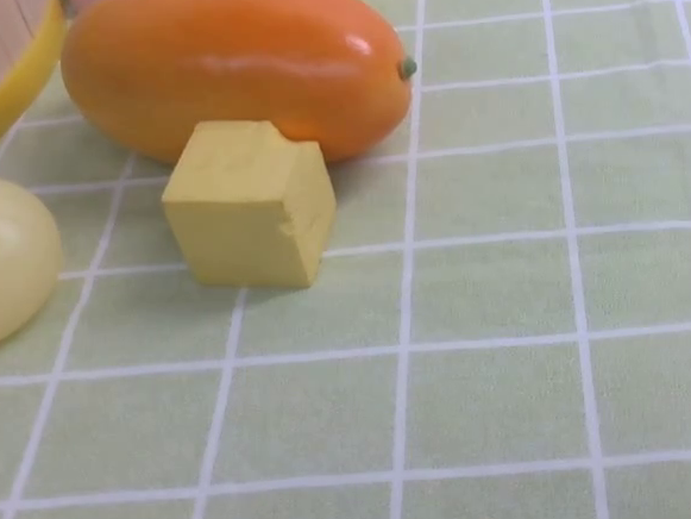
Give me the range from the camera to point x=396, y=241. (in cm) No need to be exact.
32 cm

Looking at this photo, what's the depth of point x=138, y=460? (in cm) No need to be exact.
29 cm

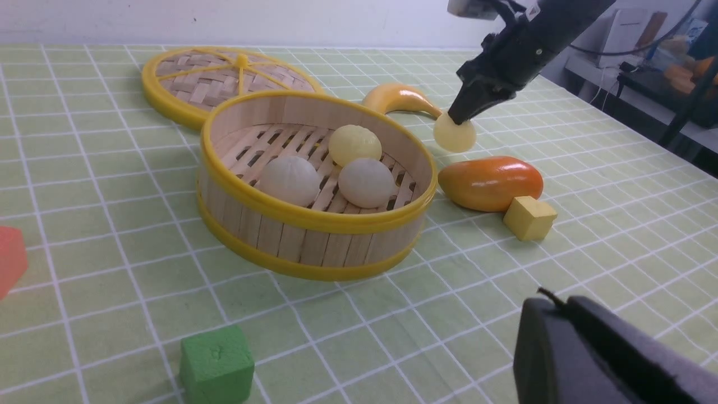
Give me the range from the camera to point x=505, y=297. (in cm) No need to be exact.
48 cm

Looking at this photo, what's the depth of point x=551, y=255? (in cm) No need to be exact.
56 cm

